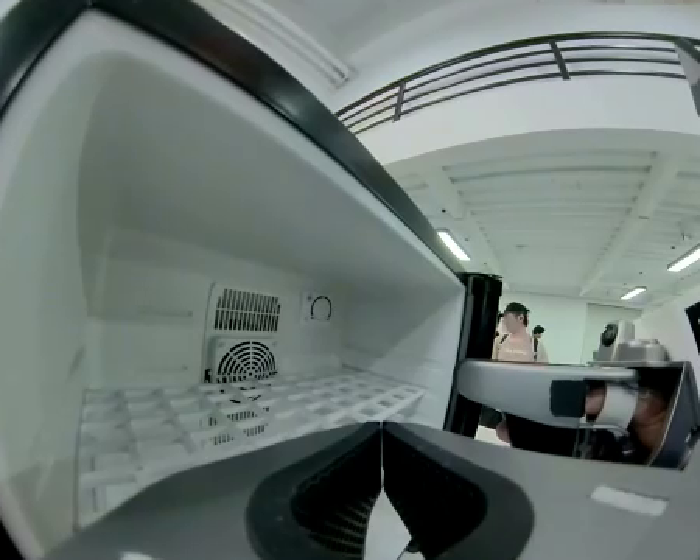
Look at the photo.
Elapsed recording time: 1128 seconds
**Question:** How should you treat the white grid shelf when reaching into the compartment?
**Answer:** Move in slowly above it and avoid pressing down or snagging your fingers in its openings.

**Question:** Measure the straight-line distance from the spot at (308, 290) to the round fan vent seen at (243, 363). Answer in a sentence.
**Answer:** The round fan vent seen at (243, 363) lies at a distance from the spot at (308, 290) of about 143 mm.

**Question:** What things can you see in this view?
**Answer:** Open white compartment, grid shelf, vents, gripper fingers, door, people, railing, ceiling lights.

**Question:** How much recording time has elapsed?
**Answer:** 1128 seconds

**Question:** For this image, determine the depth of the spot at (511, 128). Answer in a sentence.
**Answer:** The spot at (511, 128) is at a depth of 1195 mm.

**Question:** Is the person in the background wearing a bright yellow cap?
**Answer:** No, the cap is black.

